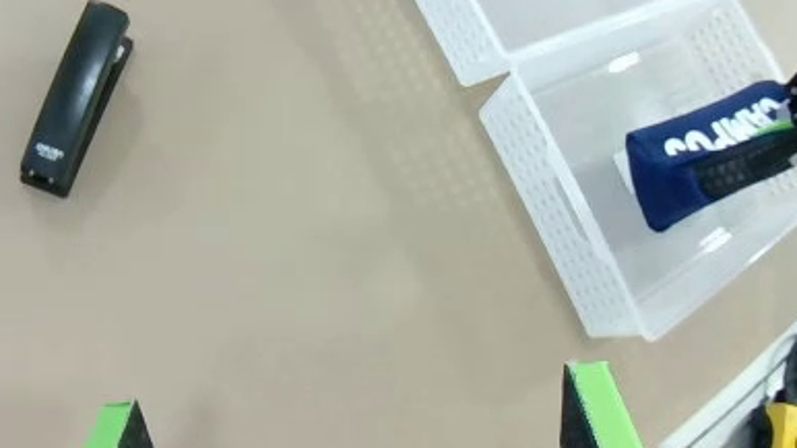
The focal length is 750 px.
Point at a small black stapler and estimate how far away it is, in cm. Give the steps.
Pixel: (100, 48)
Edges: (38, 187), (116, 9)
Span in the image = √((116 - 38)² + (187 - 9)²) = 194 px
True span ≈ 11.9 cm
Depth = focal length · true span / span in the image = 750 · 11.9 / 194 = 46.0 cm
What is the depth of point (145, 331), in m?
0.452
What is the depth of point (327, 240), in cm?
50.0
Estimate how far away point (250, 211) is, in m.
0.492
